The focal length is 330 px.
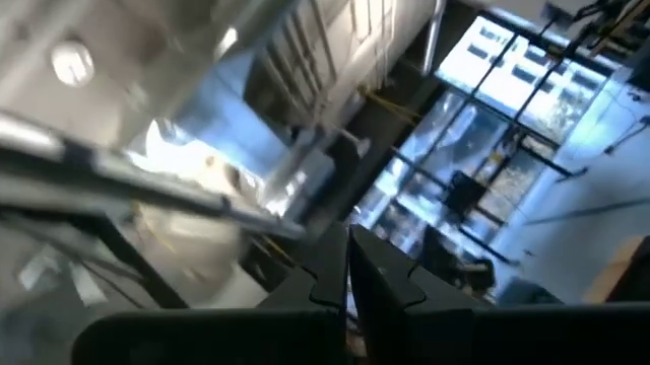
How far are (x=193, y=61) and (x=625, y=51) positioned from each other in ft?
13.20

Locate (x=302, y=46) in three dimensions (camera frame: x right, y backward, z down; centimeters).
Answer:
(-19.5, -294.8, -121.8)

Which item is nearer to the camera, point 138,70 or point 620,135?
point 138,70

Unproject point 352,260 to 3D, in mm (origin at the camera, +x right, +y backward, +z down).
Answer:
(8, -92, 22)

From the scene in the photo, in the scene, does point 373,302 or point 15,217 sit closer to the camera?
point 373,302

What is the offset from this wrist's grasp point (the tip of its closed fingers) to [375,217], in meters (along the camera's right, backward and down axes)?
(0.648, -4.140, 0.436)

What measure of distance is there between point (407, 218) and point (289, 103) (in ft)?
6.72

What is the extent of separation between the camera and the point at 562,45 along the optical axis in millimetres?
3823

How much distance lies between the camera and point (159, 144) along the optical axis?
7.421 feet

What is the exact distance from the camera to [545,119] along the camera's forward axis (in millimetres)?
3832

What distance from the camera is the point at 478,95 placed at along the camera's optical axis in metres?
4.06

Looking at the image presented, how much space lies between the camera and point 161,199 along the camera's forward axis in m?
1.71

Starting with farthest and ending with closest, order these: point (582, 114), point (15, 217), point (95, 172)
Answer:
point (582, 114) > point (95, 172) > point (15, 217)

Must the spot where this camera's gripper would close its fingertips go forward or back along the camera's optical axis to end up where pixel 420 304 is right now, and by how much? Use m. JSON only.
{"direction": "back", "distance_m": 0.049}

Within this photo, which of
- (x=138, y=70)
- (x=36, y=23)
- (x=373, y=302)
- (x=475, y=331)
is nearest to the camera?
(x=475, y=331)

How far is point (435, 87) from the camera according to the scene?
13.869 feet

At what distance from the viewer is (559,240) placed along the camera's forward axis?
3149mm

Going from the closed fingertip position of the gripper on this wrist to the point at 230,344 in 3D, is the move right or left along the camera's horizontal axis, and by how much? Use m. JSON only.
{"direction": "left", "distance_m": 0.020}

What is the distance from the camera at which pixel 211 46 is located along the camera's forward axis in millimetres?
2233

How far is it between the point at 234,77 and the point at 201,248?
1601mm

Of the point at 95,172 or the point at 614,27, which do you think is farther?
the point at 614,27

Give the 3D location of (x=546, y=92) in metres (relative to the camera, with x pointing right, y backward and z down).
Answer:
(2.629, -3.858, -1.055)

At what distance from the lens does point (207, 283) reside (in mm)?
3358

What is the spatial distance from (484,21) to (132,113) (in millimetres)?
4158

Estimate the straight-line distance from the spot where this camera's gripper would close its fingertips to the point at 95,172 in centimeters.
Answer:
145.7

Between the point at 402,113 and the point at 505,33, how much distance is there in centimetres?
155.6

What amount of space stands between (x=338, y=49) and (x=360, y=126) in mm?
1224
